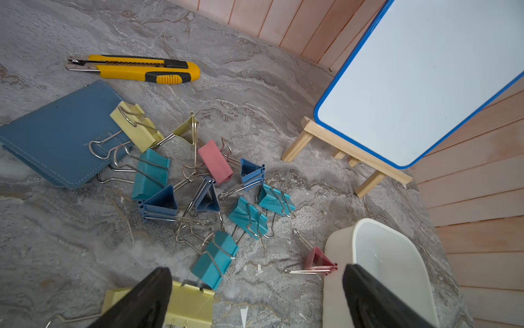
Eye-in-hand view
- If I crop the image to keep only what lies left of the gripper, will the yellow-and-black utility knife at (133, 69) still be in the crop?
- yes
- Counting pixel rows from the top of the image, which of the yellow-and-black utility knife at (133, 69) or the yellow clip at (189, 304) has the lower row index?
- the yellow-and-black utility knife
